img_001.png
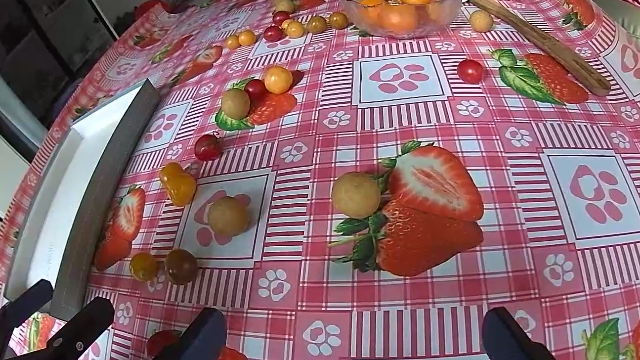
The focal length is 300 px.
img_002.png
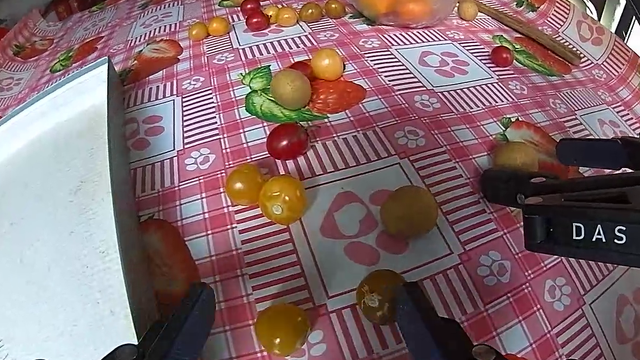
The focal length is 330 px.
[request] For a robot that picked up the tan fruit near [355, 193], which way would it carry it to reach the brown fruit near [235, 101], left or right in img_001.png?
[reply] left
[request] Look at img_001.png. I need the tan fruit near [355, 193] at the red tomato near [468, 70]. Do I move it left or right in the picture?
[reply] right
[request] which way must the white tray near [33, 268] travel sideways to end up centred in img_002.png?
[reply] right
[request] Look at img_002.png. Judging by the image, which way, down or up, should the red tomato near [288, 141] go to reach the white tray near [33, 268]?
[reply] down
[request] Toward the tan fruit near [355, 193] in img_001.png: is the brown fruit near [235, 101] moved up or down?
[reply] down
